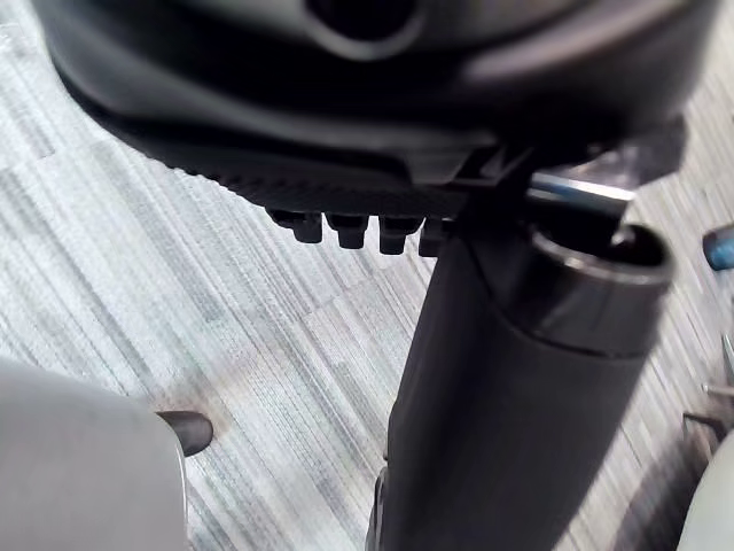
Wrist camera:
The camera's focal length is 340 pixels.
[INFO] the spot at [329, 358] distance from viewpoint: 24.2 inches
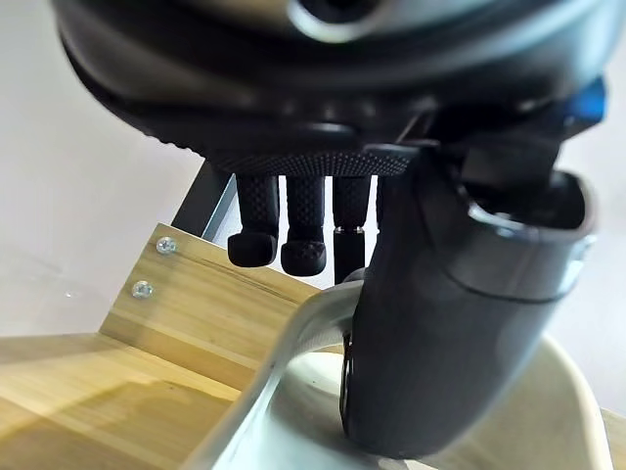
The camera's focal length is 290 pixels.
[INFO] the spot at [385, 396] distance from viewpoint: 2.8 inches
